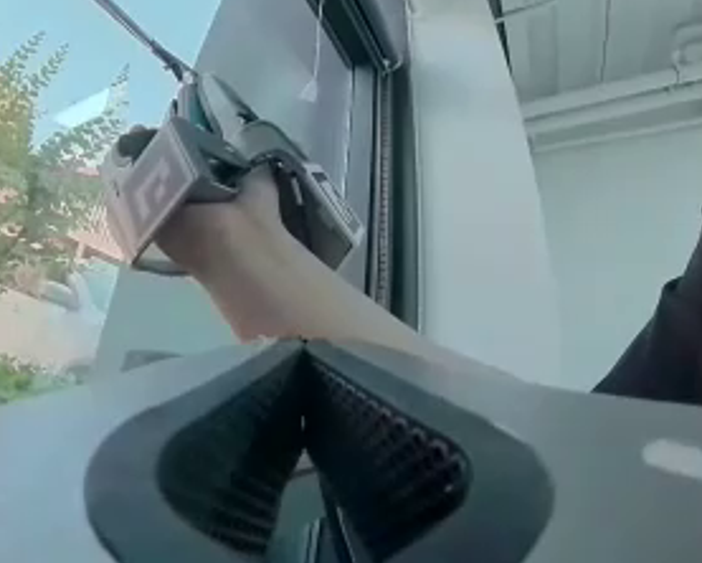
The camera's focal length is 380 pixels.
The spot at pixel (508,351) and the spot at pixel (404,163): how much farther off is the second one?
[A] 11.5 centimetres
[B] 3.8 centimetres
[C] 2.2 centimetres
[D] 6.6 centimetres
A

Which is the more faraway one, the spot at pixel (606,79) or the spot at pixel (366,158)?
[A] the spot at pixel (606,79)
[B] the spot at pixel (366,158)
A

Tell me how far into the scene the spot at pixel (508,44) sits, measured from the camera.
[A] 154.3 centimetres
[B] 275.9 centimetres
A

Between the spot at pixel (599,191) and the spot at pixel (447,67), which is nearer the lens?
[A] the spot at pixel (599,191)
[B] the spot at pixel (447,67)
B

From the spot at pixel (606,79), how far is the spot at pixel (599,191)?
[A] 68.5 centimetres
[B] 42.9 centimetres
A

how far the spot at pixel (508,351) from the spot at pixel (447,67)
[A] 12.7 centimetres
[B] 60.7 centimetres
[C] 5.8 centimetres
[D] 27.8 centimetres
B

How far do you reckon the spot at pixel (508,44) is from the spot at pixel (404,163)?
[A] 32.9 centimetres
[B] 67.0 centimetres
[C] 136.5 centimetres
C

